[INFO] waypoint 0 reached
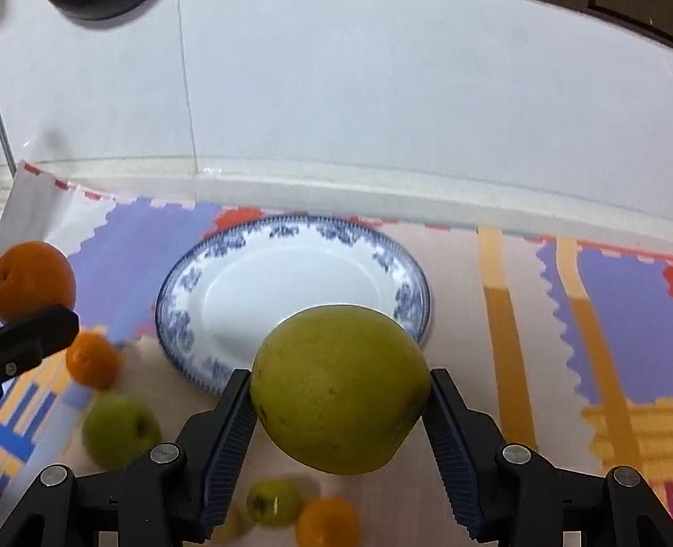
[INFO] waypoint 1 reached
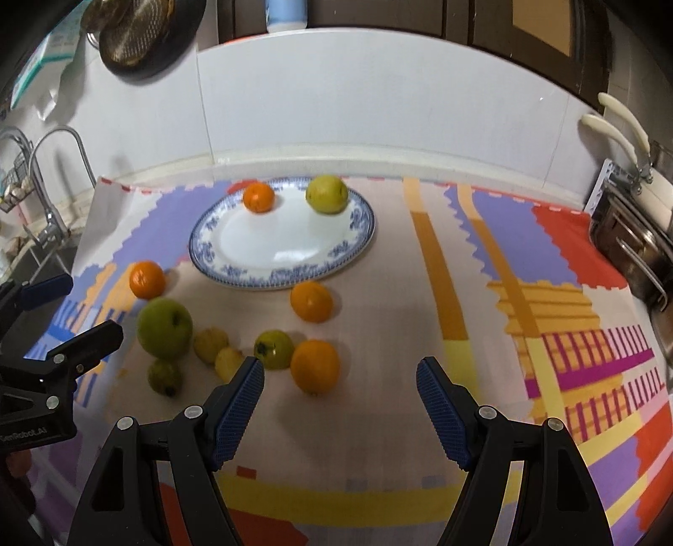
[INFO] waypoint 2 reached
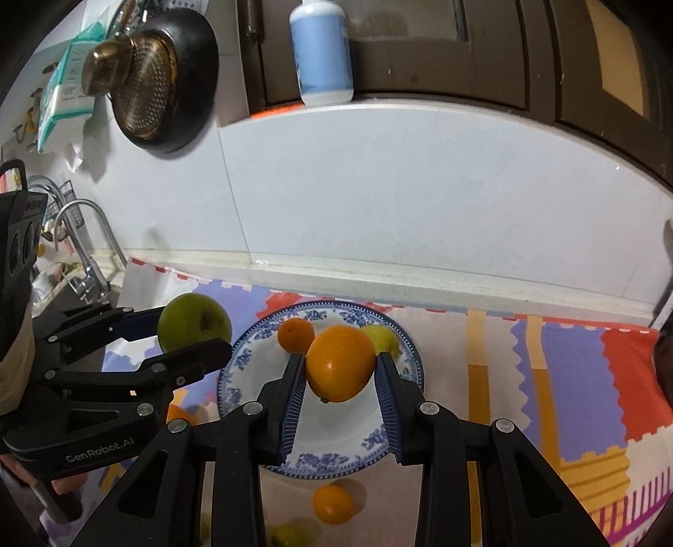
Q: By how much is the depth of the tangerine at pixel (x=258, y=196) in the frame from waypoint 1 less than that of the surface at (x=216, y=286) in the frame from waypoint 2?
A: 98 mm
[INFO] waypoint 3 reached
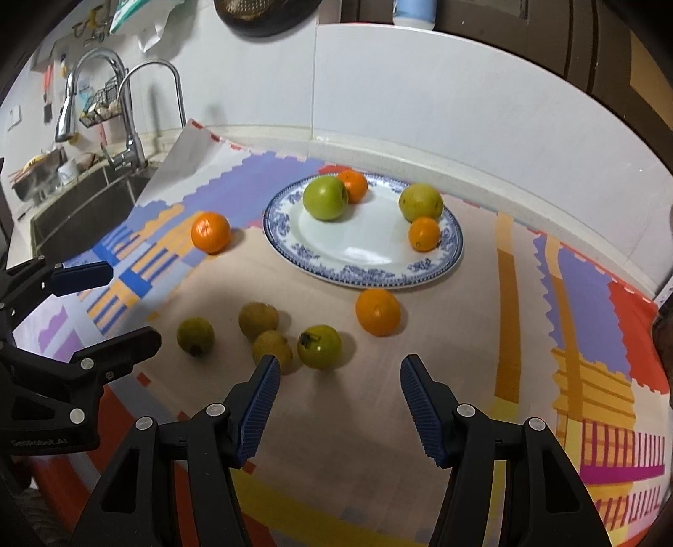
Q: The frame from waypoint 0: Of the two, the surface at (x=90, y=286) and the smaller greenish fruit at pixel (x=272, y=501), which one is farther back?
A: the surface at (x=90, y=286)
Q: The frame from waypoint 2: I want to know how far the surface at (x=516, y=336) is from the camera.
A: 265 mm
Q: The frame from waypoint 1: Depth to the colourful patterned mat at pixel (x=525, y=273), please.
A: 246 mm
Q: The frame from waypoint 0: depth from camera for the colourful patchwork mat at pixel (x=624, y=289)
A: 320 mm
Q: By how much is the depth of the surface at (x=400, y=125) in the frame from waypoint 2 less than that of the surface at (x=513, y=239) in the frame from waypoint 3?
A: 81 mm
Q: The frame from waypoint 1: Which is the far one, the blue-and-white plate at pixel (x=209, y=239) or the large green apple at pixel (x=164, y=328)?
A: the blue-and-white plate
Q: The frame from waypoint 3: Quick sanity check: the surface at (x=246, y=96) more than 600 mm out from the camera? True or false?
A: false
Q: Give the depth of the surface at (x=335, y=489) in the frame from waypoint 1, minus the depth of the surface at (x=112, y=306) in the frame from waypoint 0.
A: -184 mm
